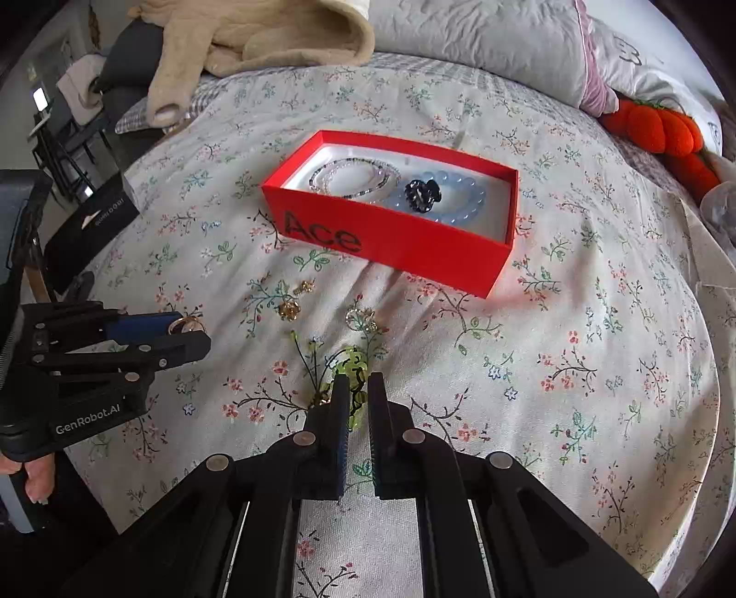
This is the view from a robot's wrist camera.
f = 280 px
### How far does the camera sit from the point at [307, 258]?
Roughly 22.0 cm from the viewpoint.

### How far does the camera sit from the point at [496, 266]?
Roughly 15.8 cm from the viewpoint.

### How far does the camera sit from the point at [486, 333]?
Roughly 17.1 cm from the viewpoint.

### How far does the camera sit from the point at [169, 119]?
Roughly 53.1 cm from the viewpoint.

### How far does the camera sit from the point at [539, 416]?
Roughly 14.6 cm from the viewpoint.

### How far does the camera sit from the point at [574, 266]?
Roughly 19.8 cm from the viewpoint.

